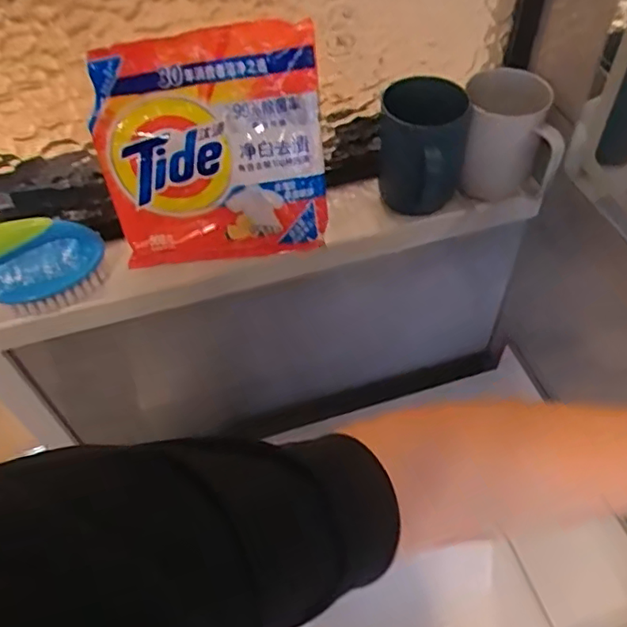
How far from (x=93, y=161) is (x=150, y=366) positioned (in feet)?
0.838

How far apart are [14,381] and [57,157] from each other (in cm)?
22.7

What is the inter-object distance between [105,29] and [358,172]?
0.934ft

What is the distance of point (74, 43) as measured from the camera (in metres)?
0.435

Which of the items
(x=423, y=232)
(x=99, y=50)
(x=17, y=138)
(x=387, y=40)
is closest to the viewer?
(x=99, y=50)

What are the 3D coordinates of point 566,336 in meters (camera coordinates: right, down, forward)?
(0.335, 0.030, 0.797)

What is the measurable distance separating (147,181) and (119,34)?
12.8 centimetres

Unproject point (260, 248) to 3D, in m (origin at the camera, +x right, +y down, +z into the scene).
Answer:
(-0.051, -0.062, 0.578)

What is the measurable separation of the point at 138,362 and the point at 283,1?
1.312 feet

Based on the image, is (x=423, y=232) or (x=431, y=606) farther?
(x=431, y=606)

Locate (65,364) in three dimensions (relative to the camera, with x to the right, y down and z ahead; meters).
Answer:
(-0.258, 0.053, 0.624)

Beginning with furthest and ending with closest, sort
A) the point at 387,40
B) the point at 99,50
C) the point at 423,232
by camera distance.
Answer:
the point at 423,232
the point at 387,40
the point at 99,50

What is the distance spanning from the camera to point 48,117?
0.476 meters

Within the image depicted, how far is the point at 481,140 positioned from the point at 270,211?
204mm

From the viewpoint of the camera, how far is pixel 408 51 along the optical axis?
1.848 ft

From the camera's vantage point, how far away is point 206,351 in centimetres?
70.5

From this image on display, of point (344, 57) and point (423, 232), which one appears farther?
point (423, 232)

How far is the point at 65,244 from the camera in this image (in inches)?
20.50

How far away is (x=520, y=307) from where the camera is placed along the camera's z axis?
2.543 ft

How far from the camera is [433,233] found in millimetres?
618

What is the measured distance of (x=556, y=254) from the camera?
2.353 feet

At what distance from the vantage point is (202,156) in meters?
0.518

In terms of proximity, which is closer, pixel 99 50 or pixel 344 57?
pixel 99 50
